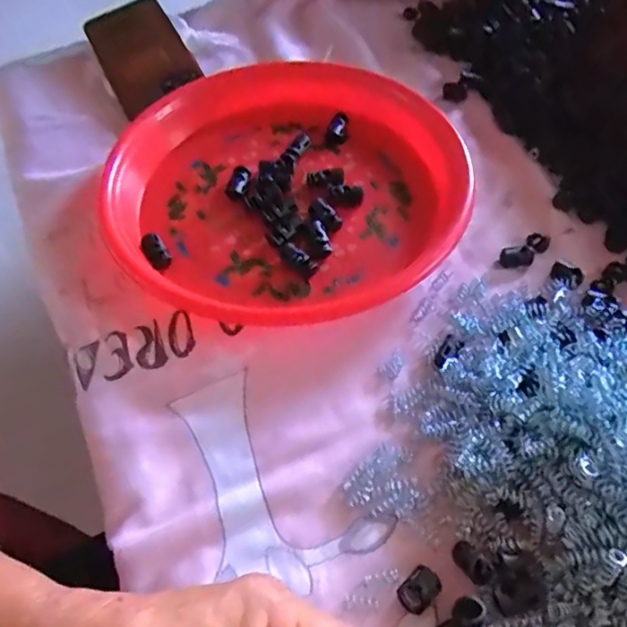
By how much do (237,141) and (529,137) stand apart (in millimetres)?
222

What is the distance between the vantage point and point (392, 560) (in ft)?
0.865

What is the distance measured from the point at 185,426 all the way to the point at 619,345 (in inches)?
9.30

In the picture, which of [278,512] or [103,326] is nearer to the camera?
[278,512]

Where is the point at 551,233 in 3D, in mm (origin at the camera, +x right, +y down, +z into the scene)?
(161, -54, 371)

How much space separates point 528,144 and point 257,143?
0.205 meters

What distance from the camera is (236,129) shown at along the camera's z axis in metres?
0.419

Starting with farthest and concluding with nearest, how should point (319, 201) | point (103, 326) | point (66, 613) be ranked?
point (319, 201) > point (103, 326) > point (66, 613)

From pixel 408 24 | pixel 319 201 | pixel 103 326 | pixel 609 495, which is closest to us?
pixel 609 495

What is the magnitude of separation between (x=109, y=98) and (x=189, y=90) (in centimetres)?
7.0

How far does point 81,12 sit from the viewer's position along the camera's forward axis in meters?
0.513

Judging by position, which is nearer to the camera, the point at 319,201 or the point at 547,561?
the point at 547,561

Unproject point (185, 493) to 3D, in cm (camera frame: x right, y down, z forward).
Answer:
(-6.5, 9.1, 28.3)

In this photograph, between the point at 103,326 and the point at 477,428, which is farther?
the point at 103,326

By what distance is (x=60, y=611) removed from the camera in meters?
0.200

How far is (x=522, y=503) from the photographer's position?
26.2 centimetres

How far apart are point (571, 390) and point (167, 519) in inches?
8.32

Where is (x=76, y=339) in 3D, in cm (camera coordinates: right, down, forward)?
(-14.2, 1.5, 33.5)

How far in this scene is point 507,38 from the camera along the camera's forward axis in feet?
1.506

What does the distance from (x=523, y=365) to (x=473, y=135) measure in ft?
0.705

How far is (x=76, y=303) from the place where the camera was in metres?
0.342

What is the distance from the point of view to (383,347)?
12.92 inches

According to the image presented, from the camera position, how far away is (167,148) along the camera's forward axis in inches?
16.11
